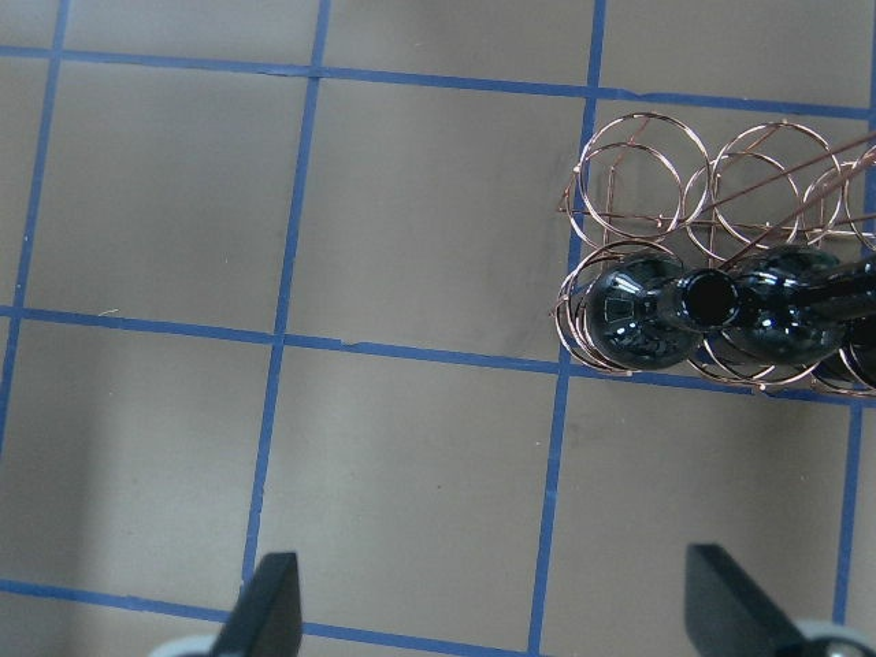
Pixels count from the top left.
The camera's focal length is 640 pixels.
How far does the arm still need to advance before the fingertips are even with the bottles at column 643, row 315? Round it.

19 cm

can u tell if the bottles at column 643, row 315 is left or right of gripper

right

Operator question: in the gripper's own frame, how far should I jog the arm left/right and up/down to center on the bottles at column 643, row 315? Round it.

right: 10 cm, up: 4 cm

